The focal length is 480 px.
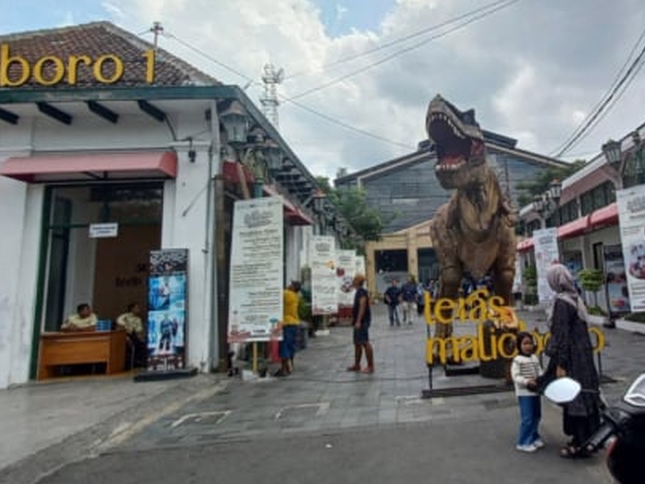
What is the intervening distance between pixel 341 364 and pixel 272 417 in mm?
3438

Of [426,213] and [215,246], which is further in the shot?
[426,213]

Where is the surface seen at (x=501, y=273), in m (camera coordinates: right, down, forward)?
(2.55, 0.44, 6.51)

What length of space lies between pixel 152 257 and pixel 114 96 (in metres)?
2.71

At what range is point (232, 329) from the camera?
7865 millimetres

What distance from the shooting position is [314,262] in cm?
1275

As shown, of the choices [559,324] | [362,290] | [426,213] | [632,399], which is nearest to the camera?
[632,399]

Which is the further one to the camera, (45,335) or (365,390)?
(45,335)

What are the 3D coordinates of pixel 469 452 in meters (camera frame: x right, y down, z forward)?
(1.22, 1.72, 3.86)

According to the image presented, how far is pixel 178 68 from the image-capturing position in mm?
9703

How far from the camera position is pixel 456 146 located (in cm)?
576

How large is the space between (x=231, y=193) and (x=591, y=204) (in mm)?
11833

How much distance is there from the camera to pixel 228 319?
8445 mm

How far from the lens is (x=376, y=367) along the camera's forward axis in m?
8.28

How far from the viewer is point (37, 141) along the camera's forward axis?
9.31 m

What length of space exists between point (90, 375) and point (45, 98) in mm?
4734

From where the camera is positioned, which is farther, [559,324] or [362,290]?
[362,290]

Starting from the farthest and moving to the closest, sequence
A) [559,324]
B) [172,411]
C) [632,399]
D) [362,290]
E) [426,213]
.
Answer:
[426,213] → [362,290] → [172,411] → [559,324] → [632,399]

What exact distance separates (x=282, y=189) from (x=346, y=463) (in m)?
10.2

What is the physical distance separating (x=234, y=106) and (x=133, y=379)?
475cm

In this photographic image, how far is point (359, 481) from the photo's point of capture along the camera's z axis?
3582 millimetres

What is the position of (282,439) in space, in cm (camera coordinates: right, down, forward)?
(-35, 188, 476)

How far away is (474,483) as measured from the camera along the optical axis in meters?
3.30
